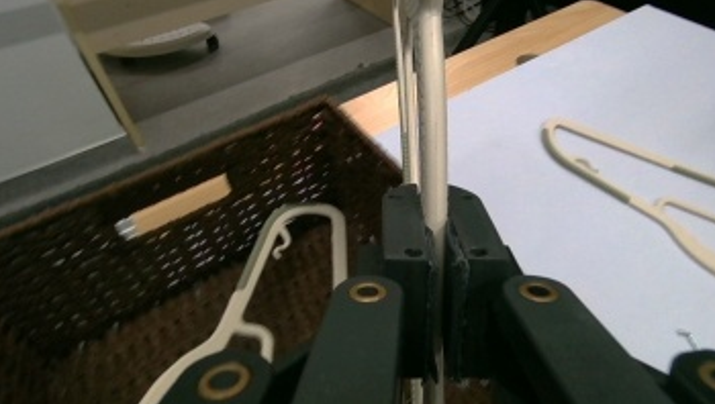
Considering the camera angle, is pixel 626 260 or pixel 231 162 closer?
pixel 231 162

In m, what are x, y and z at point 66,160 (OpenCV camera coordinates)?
(-0.874, -0.127, 1.375)

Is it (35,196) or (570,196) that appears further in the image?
(35,196)

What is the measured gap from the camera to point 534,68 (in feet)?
1.870

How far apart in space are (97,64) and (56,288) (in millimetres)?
1175

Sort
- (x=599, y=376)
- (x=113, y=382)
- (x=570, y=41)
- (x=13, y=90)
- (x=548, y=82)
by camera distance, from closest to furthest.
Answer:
(x=599, y=376) < (x=113, y=382) < (x=548, y=82) < (x=570, y=41) < (x=13, y=90)

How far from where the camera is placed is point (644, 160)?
0.446m

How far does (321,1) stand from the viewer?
6.981ft

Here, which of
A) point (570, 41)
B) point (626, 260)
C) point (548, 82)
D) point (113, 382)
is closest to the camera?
point (113, 382)

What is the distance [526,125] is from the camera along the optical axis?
0.493 m

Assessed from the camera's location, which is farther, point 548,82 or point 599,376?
point 548,82

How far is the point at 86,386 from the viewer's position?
12.56 inches

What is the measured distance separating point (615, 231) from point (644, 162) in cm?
11.0

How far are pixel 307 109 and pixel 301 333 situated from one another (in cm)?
16.9

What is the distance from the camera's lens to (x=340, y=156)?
35.5 cm

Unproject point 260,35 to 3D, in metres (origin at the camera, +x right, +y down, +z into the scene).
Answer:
(-0.414, -0.716, 1.916)

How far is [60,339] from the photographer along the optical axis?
33.0cm

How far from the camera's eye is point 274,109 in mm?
1561

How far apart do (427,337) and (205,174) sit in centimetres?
27.2

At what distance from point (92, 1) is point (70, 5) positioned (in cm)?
5.2

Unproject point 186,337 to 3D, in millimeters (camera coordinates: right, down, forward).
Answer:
(-127, 101, 339)

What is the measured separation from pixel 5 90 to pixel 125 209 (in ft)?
3.752

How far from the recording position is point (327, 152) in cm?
37.0
